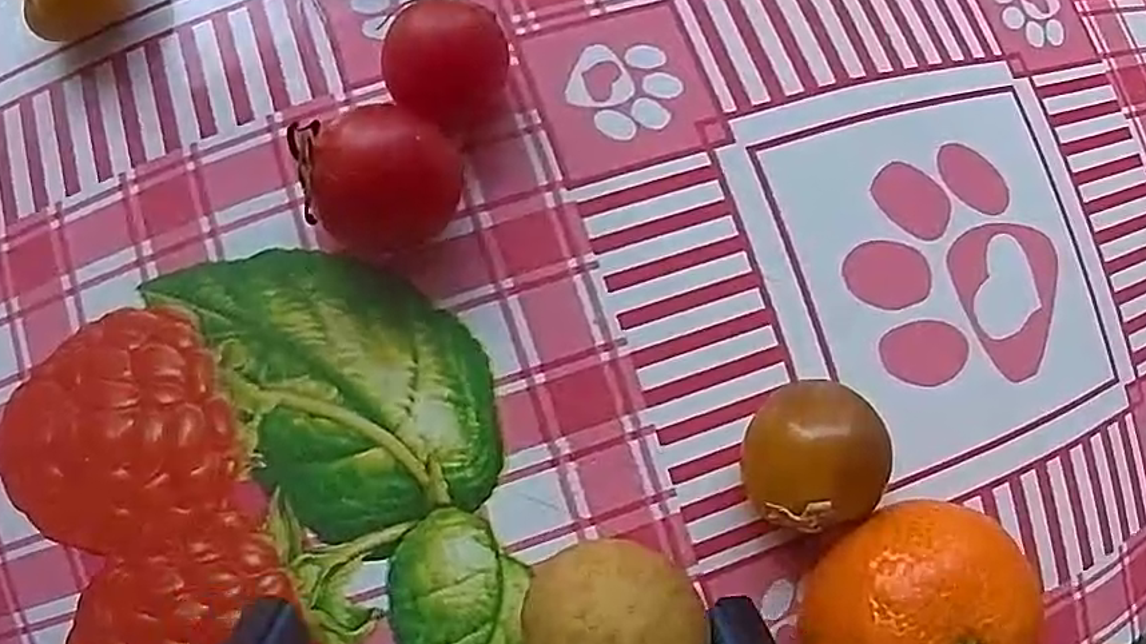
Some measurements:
**How wide is the red cherry tomato at x=382, y=170, for grasping purposes? Roughly is fine.**
2 cm.

**Report the depth value at the red cherry tomato at x=382, y=170. Roughly is fine.**
11 cm.

**Using depth, how far is the red cherry tomato at x=382, y=170 from the round tan fruit at x=612, y=628? Roughly is fine.**
7 cm.

**camera to the round tan fruit at x=612, y=628 distance pls
Roughly is fine.**
10 cm.

